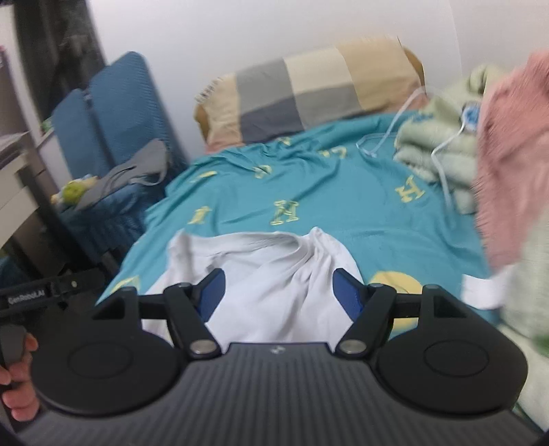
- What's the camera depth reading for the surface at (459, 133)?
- approximately 0.317 m
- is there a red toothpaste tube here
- no
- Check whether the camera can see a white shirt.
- yes
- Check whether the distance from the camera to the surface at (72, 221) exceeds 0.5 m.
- yes
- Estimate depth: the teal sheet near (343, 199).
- approximately 0.398 m
